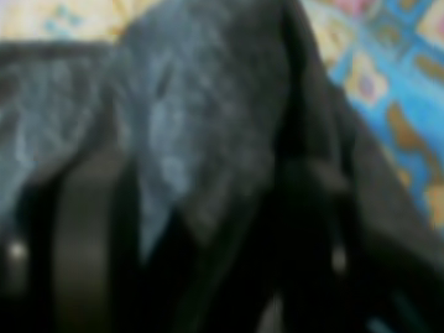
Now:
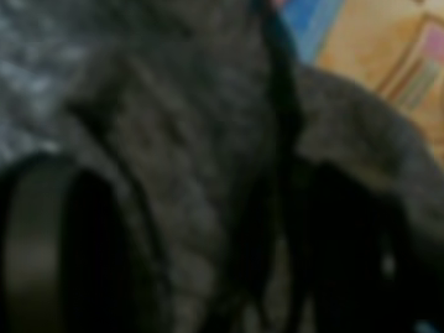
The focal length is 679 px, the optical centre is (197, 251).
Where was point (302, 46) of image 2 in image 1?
out of view
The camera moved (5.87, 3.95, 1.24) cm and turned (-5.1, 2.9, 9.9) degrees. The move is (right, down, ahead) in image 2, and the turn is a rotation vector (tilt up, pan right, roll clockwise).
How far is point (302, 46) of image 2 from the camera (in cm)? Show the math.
In image 1: out of view, so can't triangulate
Estimated depth ≈ 15.8 cm
